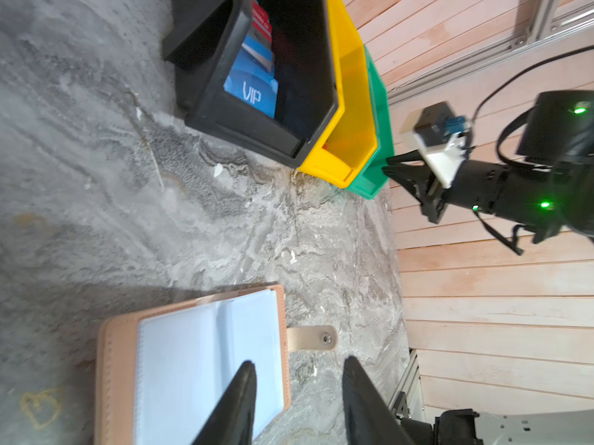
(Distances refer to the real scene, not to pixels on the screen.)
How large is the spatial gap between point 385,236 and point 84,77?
0.589 metres

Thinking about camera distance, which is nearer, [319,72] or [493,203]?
[319,72]

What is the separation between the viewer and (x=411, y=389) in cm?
61.8

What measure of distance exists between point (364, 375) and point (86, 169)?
158 mm

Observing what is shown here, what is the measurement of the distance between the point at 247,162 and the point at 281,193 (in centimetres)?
5.3

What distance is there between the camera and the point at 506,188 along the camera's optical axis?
282 mm

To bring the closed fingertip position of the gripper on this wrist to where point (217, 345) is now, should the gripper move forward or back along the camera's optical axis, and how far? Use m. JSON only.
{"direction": "forward", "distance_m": 0.073}

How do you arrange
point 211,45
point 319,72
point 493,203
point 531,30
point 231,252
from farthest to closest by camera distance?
point 531,30 > point 493,203 > point 319,72 > point 231,252 > point 211,45

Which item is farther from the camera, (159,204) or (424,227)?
(424,227)

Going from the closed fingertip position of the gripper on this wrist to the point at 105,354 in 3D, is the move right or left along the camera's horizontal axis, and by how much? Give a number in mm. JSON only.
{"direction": "left", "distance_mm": 82}

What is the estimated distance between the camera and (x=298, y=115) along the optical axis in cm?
24.4

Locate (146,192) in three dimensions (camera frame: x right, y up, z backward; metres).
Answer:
(-0.092, 0.017, -0.155)

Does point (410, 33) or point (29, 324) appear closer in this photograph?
point (29, 324)

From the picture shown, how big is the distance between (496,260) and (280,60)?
709 mm

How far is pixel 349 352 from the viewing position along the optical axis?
0.356 meters

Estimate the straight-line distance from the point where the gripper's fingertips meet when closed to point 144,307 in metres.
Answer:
0.102

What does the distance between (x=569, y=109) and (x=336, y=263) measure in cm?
28.3

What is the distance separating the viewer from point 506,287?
0.632 meters

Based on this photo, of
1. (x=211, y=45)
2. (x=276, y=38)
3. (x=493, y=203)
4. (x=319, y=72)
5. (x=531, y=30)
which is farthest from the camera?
(x=531, y=30)

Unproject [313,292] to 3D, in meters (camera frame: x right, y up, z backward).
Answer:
(0.019, -0.079, -0.298)

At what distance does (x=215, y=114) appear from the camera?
0.525ft

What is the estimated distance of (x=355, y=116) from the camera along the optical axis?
1.119 feet

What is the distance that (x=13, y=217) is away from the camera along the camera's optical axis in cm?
10.7

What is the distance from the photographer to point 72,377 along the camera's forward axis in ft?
0.374

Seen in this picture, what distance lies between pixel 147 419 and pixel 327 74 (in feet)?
0.857

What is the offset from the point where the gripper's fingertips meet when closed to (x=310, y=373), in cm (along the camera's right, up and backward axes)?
(1.5, -10.1, -17.6)

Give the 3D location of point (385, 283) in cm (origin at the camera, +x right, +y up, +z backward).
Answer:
(19.9, -12.8, -55.6)
